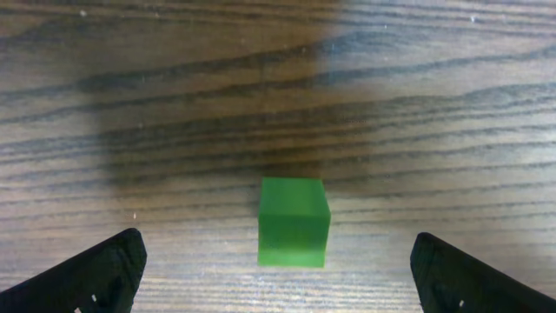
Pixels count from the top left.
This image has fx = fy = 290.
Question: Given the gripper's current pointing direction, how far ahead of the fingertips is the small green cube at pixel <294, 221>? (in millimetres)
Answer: ~6 millimetres

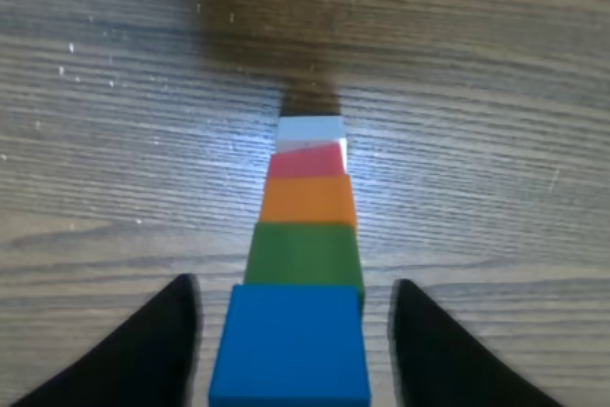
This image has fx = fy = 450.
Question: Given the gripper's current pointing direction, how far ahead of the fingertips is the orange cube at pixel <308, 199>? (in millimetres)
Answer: ~34 millimetres

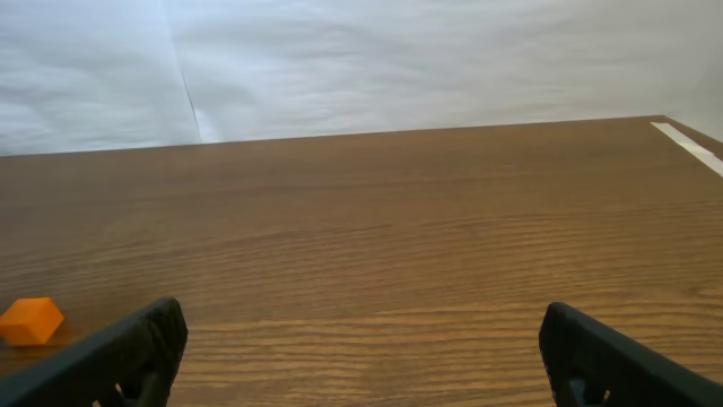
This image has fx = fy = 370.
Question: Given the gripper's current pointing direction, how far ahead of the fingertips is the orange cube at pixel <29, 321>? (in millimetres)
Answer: ~134 millimetres

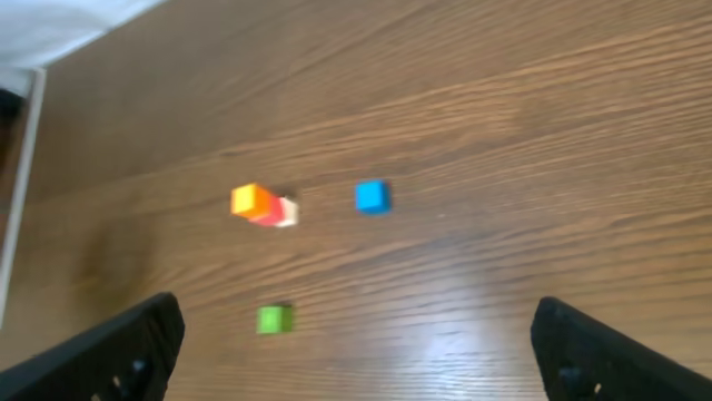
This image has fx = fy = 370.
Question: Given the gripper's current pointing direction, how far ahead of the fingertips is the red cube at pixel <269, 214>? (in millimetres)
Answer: ~264 millimetres

